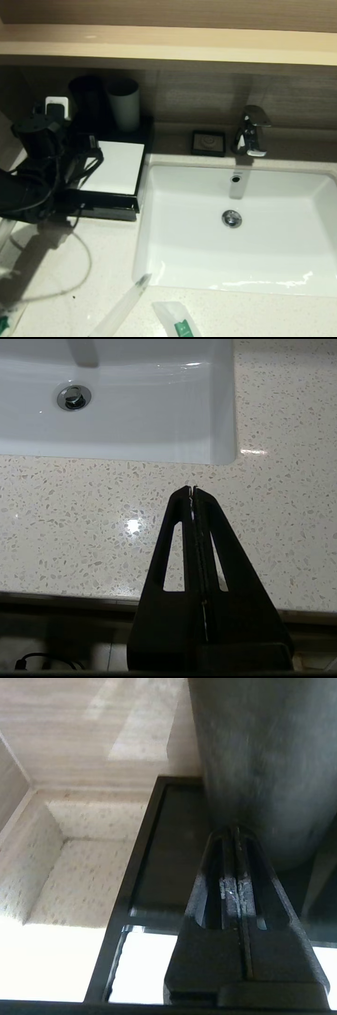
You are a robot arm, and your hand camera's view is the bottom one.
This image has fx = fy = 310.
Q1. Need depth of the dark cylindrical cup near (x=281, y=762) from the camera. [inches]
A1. 3.9 inches

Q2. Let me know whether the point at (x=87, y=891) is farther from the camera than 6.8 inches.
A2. yep

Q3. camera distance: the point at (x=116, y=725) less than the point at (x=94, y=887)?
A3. yep

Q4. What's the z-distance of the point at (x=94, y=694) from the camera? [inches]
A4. 7.7 inches

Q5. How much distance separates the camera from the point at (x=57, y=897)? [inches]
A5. 9.8 inches

